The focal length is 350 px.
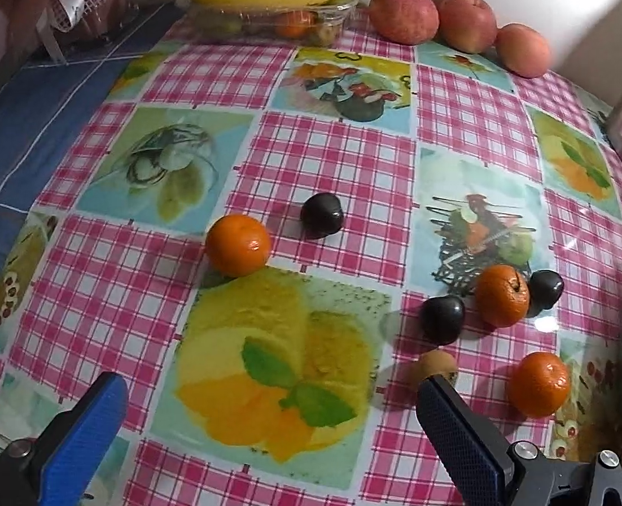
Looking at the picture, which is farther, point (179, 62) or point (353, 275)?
point (179, 62)

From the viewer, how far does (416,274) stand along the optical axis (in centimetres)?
21.1

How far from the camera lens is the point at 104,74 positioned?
11.97 inches

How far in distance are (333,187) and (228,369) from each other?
0.14 meters

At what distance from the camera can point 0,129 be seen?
0.893 ft

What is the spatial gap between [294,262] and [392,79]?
209 millimetres

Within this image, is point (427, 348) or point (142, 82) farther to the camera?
point (142, 82)

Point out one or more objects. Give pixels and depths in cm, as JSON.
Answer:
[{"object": "checked tablecloth", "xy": [320, 158], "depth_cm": 24.6}]

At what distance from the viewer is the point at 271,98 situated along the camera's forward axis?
27.2 cm

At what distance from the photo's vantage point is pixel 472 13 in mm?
296

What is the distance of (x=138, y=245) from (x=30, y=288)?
95 mm

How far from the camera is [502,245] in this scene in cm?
22.3

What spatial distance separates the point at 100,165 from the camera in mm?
241

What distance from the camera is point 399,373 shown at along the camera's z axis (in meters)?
0.18

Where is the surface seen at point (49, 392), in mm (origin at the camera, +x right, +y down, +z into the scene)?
(-163, 88, 160)

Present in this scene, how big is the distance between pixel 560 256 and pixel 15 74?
70.6 cm

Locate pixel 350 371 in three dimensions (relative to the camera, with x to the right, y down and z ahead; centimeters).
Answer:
(2.3, 6.5, 18.2)
